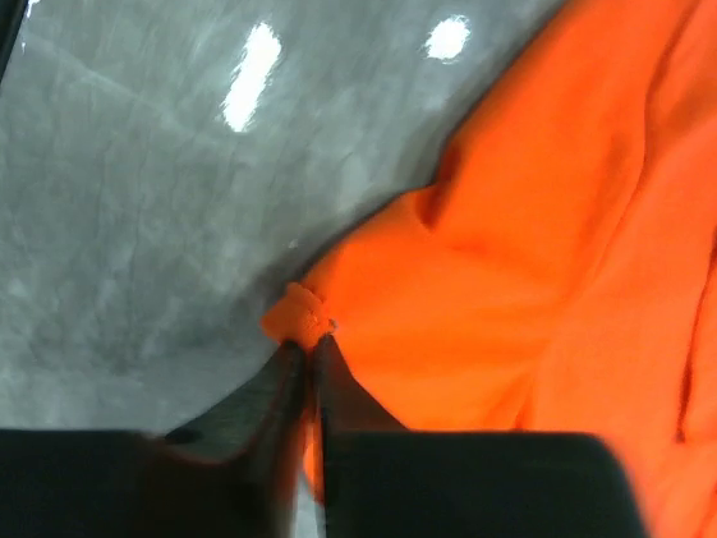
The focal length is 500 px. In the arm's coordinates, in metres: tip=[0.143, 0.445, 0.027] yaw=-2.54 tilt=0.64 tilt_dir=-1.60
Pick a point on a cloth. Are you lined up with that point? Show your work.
Cloth: at (541, 290)
Going straight down, the gripper lands at: (295, 326)
Offset right in the image ≈ 0.096 m
Offset up in the image ≈ 0.000 m
Image right, in the arm's axes = (cos(yaw), sin(yaw)) = (cos(-2.54), sin(-2.54)) = (-0.824, -0.566)
Image up, in the arm's axes = (-sin(yaw), cos(yaw)) = (0.566, -0.824)
Move = offset right × image right + offset up × image up = 0.096 × (-0.824, -0.566) + 0.000 × (0.566, -0.824) = (-0.079, -0.054) m
Target = tip + move = (0.143, 0.445) + (-0.079, -0.054) = (0.064, 0.391) m
Distance to move = √((-0.079)² + (-0.054)²) = 0.096 m
Lined up (within 0.02 m)? 0.096 ≥ 0.02, so no
